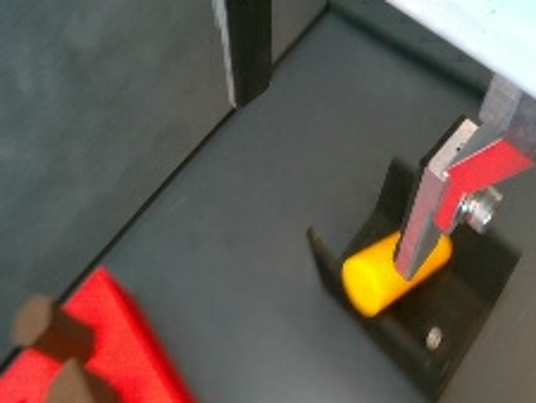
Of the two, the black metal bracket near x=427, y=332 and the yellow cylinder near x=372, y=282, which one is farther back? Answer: the black metal bracket
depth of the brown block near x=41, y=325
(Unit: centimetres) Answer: 27.3 cm
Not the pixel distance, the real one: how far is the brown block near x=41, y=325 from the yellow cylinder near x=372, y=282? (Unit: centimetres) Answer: 24.2 cm
